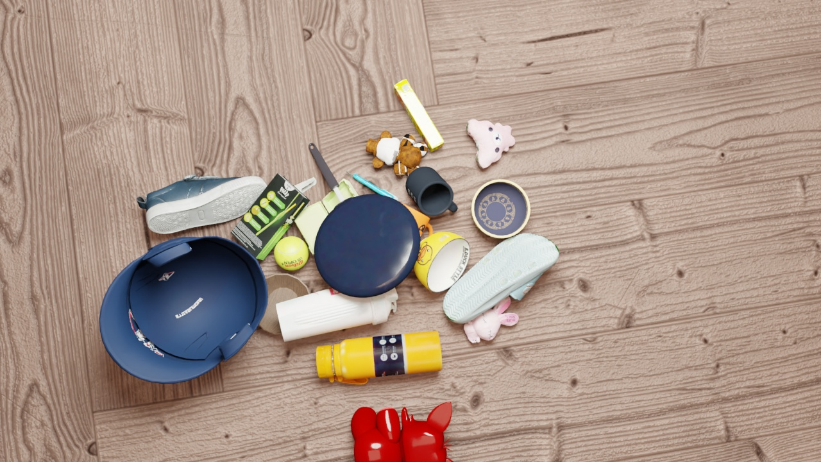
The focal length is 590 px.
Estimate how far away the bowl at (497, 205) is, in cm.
114.8
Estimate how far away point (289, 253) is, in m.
1.09
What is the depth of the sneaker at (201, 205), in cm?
112.4
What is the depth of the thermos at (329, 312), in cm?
109.3
